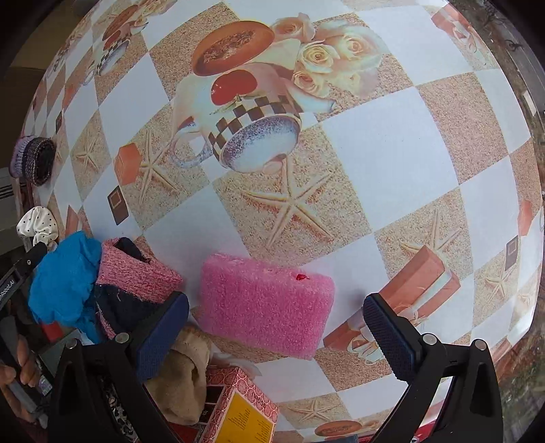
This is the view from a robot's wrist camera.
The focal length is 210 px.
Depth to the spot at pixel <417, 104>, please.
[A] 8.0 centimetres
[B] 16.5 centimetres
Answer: A
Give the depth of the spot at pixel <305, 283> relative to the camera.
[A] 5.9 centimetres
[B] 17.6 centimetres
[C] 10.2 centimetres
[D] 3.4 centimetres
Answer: C
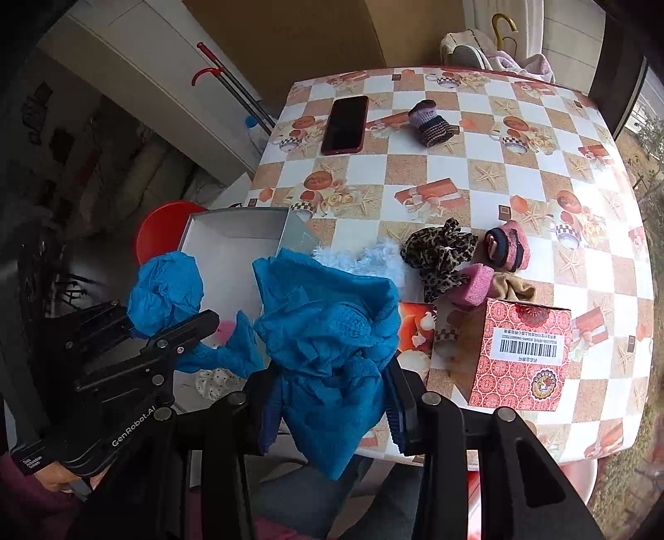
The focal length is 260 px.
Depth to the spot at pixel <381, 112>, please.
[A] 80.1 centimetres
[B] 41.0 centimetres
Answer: B
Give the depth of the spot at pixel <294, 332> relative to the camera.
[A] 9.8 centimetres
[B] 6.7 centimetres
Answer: A
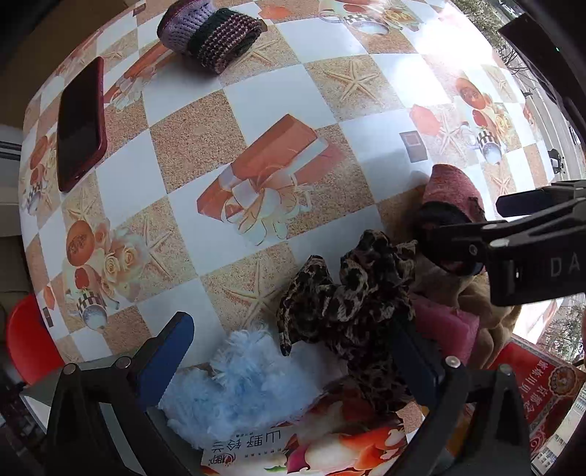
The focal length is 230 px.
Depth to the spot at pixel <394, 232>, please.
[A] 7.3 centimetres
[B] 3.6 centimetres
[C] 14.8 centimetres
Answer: C
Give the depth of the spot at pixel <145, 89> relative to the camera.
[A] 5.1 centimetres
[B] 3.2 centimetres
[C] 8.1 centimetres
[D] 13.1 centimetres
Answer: D
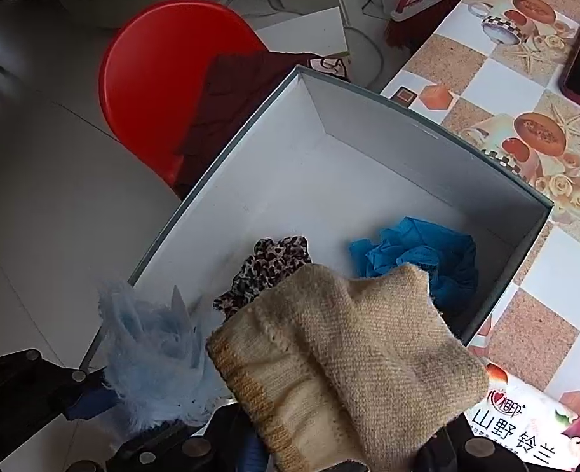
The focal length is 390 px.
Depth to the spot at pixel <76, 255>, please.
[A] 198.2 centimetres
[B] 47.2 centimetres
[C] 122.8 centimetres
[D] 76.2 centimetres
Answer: C
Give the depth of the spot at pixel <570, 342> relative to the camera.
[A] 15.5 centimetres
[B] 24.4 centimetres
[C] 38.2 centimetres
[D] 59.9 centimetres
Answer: B
